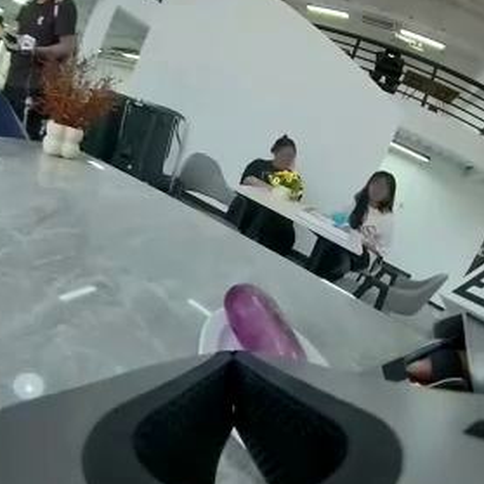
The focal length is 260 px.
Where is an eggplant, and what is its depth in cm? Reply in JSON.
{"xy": [255, 318], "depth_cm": 22.1}
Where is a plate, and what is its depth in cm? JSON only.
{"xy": [217, 337], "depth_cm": 23.4}
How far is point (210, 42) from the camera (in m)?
3.090
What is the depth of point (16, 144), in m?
0.543
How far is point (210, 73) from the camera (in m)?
3.129
